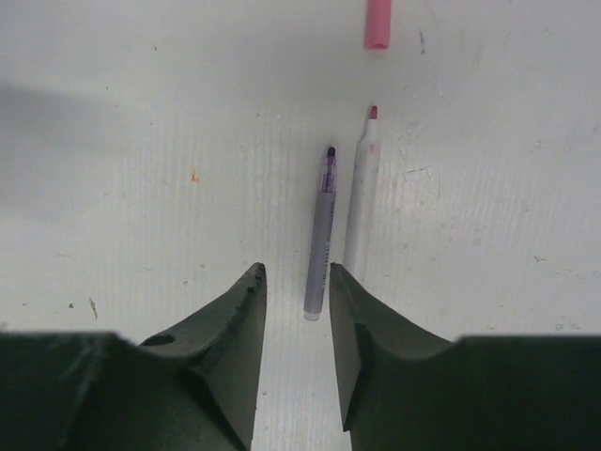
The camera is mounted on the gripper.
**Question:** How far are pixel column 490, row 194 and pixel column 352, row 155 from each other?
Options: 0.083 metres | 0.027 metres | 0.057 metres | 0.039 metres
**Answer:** 0.083 metres

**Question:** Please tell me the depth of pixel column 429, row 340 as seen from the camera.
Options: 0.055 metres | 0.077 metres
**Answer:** 0.077 metres

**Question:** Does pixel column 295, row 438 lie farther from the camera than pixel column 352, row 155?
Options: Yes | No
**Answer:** Yes

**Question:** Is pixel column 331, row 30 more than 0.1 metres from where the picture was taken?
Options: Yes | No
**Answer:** Yes

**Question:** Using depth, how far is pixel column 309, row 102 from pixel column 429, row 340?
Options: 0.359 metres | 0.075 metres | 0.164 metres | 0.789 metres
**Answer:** 0.164 metres

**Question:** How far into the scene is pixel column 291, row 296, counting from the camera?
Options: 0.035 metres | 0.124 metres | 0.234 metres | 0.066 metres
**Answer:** 0.234 metres

